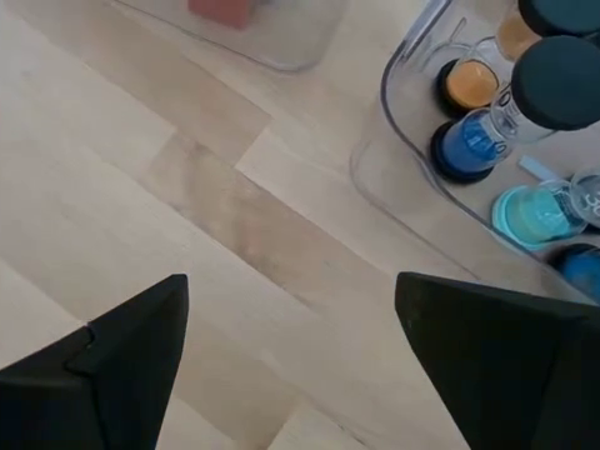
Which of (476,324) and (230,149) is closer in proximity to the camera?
(476,324)

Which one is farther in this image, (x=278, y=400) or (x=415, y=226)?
(x=415, y=226)

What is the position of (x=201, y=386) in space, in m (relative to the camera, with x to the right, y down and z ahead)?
(-0.062, 0.101, 0.249)

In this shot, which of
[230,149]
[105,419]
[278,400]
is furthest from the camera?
[230,149]

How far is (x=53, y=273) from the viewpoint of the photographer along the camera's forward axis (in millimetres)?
249

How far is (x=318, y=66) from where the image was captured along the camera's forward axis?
0.989ft

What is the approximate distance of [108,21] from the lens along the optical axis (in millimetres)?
287

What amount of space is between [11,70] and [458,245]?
0.339 metres

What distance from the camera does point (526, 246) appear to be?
287 millimetres

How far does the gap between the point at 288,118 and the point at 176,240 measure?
11.7 centimetres

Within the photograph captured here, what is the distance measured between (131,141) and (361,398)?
229 millimetres

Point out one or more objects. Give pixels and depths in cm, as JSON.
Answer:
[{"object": "black cap", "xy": [568, 76], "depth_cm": 20.1}]

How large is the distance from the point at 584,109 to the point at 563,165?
0.125m

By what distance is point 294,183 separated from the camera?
282 mm

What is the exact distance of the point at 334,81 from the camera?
0.987ft

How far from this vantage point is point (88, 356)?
0.060m

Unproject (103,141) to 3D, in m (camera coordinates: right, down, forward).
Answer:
(-0.137, -0.058, 0.270)

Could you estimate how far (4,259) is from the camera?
0.809 ft
